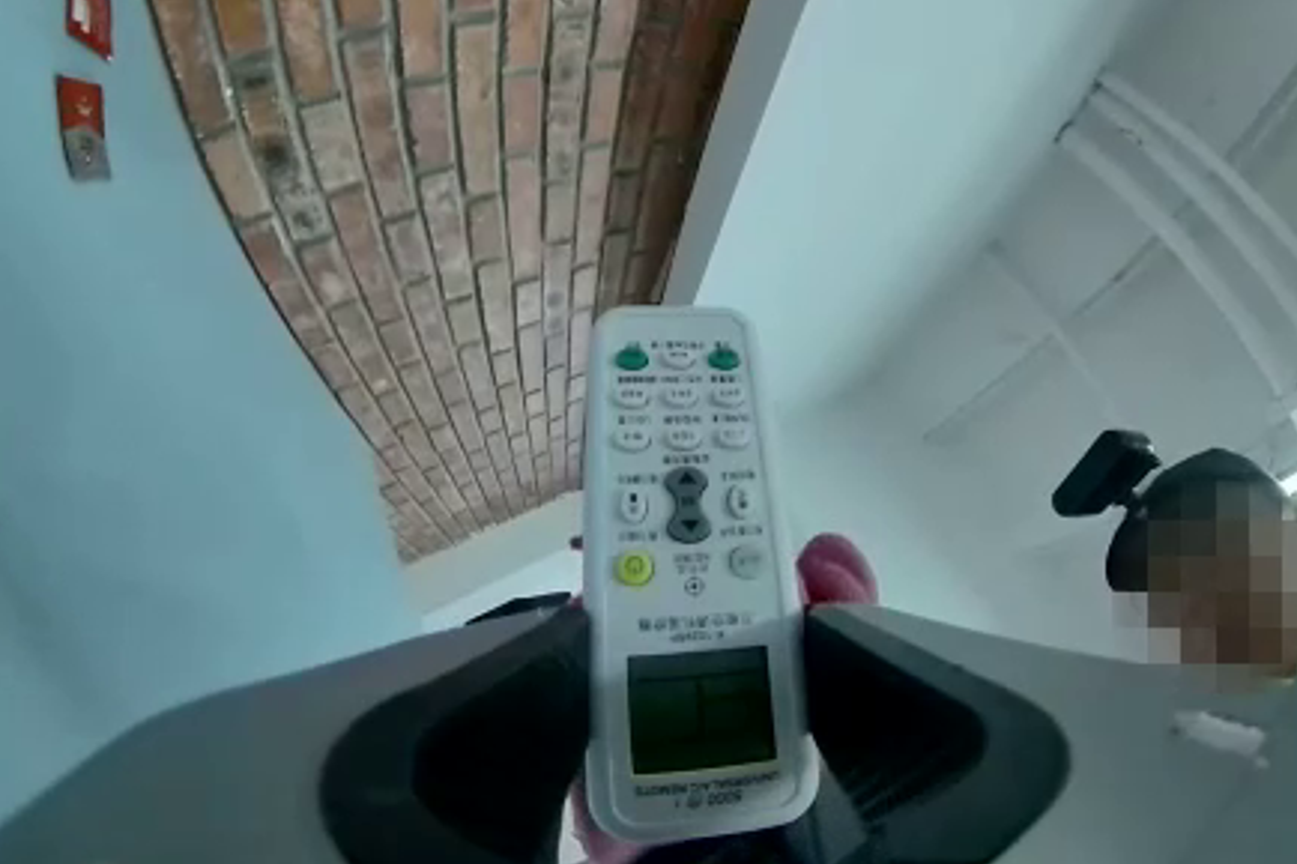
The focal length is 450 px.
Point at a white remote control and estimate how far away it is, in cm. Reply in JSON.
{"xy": [700, 736], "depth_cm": 7.4}
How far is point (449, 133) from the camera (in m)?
0.464
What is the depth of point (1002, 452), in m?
2.171
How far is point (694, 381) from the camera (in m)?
0.103
